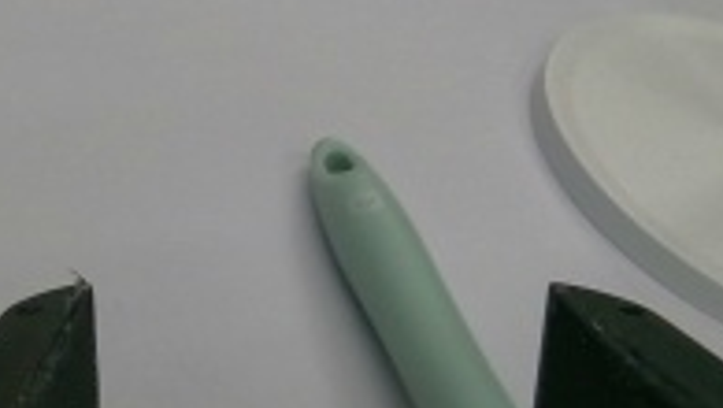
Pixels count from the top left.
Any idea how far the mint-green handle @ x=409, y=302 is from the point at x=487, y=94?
15.5 centimetres.
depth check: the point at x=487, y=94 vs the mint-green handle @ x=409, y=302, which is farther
The point at x=487, y=94.
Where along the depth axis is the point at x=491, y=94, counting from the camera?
35.3 centimetres.
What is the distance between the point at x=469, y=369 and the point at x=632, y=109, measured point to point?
19.1 centimetres.
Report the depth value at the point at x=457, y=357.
20.5 centimetres.
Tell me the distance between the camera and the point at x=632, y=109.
35.6 centimetres.
